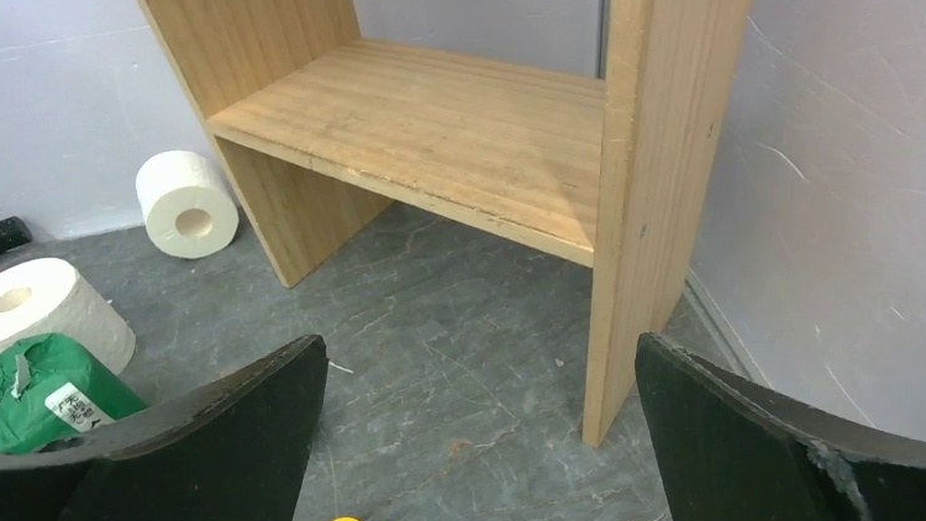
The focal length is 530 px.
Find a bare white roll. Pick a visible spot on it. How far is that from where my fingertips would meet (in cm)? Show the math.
Where the fingertips would meet: pixel (481, 343), depth ≈ 14.9 cm
Bare white roll: pixel (188, 205), depth ≈ 62.5 cm
Forward = object depth - fingertip depth = 62.5 - 14.9 = 47.6 cm
Right of the fingertips ≈ -34.9 cm
Down from the fingertips ≈ -10.8 cm
Straight-line distance = sqrt(forward^2 + right^2 + down^2) = sqrt(47.6^2 + (-34.9)^2 + (-10.8)^2) = 60.0 cm
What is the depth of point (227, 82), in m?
0.47
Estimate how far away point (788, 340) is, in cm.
43.9
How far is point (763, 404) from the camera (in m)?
0.09
